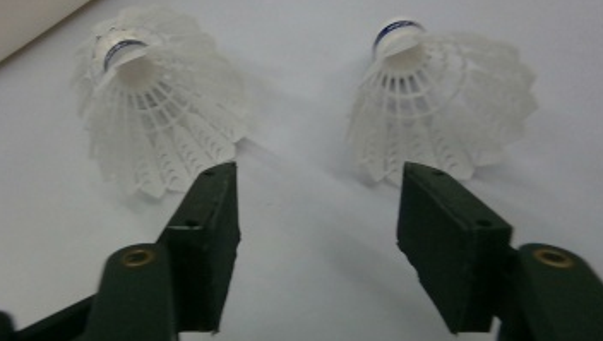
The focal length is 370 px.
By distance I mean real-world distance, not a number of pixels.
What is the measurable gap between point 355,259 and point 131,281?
9.3 centimetres

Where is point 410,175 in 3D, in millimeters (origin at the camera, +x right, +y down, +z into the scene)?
(27, 1, 94)

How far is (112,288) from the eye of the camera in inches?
2.28

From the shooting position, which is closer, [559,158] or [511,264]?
[511,264]

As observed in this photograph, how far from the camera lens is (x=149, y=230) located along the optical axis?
151 millimetres

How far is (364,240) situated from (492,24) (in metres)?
0.141

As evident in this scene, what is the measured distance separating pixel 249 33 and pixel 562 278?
0.193m

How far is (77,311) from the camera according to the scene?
6.3 centimetres

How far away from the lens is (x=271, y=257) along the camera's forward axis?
141 mm

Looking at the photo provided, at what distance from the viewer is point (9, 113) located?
0.639 feet

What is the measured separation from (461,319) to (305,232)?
0.076 metres

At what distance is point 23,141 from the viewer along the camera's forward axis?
7.22 inches

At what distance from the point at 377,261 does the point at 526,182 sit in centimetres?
6.8

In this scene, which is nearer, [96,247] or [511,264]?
[511,264]

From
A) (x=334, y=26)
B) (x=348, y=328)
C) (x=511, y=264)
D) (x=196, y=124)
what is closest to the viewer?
(x=511, y=264)

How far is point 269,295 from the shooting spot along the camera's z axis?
0.438 ft

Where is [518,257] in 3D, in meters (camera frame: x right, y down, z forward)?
(0.039, 0.016, 0.068)

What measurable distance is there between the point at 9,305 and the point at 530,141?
0.219 metres

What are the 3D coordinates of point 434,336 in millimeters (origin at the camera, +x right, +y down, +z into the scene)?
(43, 54, 123)

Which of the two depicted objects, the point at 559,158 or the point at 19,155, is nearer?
the point at 559,158

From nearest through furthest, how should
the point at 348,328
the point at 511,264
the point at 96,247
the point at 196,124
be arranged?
the point at 511,264
the point at 348,328
the point at 96,247
the point at 196,124

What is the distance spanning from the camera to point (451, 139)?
161mm

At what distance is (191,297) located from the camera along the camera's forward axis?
0.234 feet
